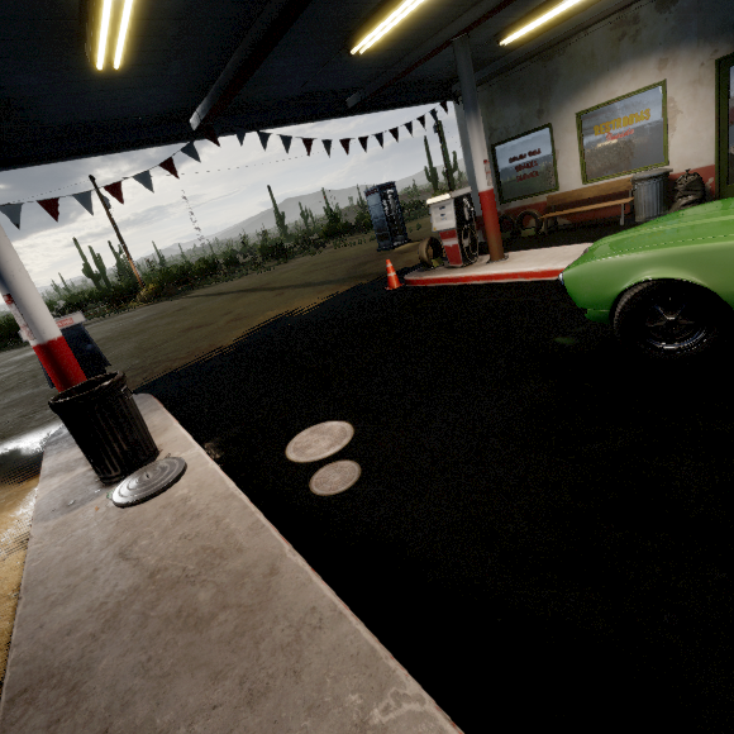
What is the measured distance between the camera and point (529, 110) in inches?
395

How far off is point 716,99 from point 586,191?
2588 mm

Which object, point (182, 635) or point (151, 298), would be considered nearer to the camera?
point (182, 635)

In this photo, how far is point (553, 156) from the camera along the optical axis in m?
10.0

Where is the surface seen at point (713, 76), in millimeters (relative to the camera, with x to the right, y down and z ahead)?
(6288, -5293, 7474)

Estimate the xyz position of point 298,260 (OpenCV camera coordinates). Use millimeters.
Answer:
(-4844, -7474, 27985)

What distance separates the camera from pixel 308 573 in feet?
7.07

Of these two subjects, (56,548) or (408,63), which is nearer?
(56,548)

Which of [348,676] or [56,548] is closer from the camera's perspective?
[348,676]

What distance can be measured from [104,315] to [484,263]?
80.4ft

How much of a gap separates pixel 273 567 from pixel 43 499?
3.10m

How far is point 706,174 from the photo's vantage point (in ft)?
26.7

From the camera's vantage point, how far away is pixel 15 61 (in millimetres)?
4084

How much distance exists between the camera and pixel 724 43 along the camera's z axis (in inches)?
283

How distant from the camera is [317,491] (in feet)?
10.3

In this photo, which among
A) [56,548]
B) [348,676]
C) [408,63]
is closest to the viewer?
[348,676]

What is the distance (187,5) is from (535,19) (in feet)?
21.8

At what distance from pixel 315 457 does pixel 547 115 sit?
10.4 metres

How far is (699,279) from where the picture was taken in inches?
116

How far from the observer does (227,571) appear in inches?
91.8

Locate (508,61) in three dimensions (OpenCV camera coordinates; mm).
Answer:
(3379, -7353, 9719)

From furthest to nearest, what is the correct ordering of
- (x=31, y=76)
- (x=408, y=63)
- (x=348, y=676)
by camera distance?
(x=408, y=63), (x=31, y=76), (x=348, y=676)

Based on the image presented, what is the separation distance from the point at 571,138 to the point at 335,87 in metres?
5.65
